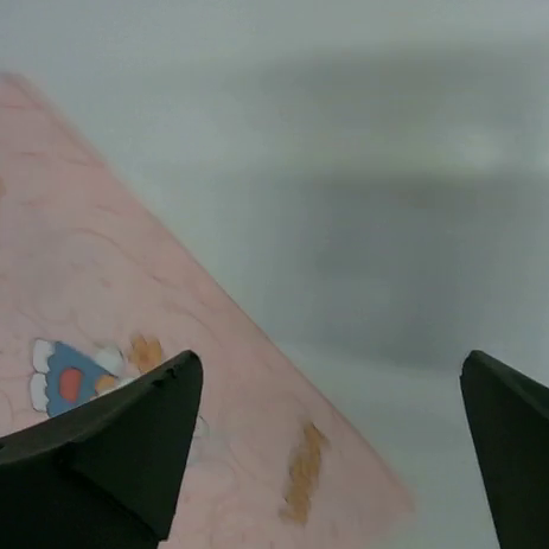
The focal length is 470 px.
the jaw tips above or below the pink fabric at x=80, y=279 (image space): Below.
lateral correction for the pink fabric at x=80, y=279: Left.
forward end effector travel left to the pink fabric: 130 millimetres.
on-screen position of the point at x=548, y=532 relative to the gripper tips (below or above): Below.
